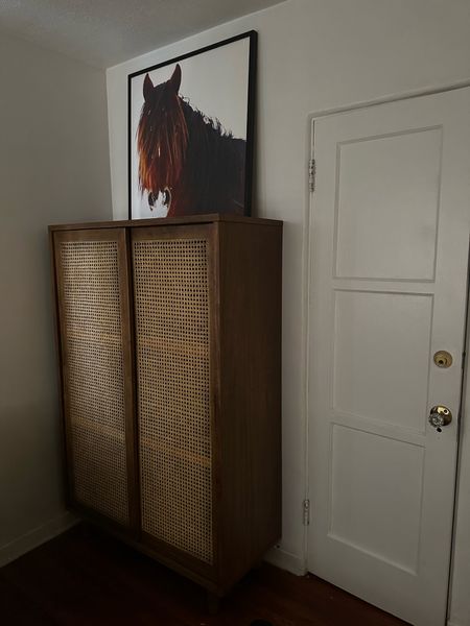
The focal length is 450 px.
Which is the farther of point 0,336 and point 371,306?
point 0,336

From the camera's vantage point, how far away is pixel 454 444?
5.48ft

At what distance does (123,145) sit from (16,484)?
1876 mm

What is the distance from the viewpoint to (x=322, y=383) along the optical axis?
198cm

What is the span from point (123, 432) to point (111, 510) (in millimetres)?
430

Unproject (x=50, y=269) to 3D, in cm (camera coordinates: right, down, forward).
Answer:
(-95, -22, 233)

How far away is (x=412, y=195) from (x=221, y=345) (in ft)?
2.92

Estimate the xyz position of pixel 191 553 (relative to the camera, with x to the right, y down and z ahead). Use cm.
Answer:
(-18, 101, 190)

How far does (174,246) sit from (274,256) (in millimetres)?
439

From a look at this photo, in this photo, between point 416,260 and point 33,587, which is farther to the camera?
point 33,587

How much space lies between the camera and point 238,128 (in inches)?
80.0

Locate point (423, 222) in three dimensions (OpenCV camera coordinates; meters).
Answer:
(0.69, -0.33, 1.65)

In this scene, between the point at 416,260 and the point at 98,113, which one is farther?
the point at 98,113

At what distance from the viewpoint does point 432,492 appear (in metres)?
1.73

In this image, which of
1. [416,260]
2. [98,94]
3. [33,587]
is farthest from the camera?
[98,94]

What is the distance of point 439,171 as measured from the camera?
5.26ft

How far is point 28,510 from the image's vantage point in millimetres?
2340

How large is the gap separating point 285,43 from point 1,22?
126cm

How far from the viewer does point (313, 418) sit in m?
2.03

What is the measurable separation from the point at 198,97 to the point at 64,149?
770 mm

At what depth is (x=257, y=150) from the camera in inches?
79.9

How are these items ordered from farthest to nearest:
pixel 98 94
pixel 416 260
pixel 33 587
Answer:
pixel 98 94 > pixel 33 587 > pixel 416 260

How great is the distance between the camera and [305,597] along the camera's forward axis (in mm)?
2002
